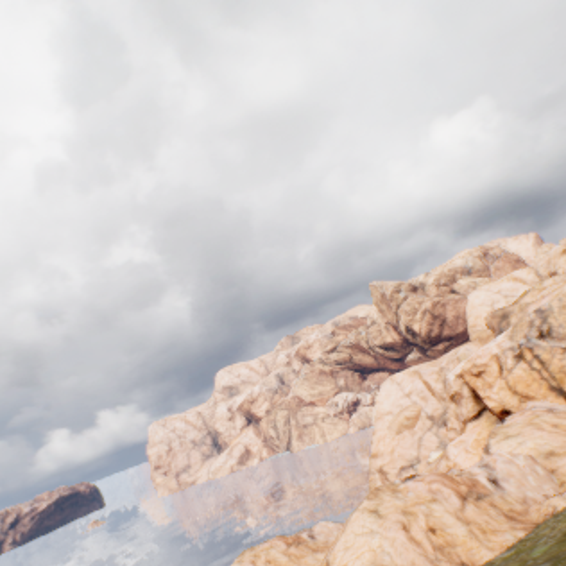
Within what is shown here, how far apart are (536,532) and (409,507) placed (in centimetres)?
653

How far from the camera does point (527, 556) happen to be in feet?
81.4

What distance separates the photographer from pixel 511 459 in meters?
38.2

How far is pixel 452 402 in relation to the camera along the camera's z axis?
77911mm

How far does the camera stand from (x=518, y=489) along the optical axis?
34.9m

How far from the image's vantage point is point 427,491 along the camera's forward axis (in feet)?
108

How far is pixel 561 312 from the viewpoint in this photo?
65.8 metres

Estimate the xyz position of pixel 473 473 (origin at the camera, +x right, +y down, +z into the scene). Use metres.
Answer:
(12.36, 12.72, 36.45)

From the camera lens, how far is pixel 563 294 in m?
66.5

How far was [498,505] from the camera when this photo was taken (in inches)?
1297

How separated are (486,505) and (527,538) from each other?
160 inches

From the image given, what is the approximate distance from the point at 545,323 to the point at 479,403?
13.9 metres

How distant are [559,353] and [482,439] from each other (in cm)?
1465

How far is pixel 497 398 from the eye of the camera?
226ft

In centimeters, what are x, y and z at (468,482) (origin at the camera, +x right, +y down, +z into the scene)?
(1139, 1260, 3447)

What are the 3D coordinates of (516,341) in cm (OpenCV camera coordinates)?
(2755, 759, 6877)
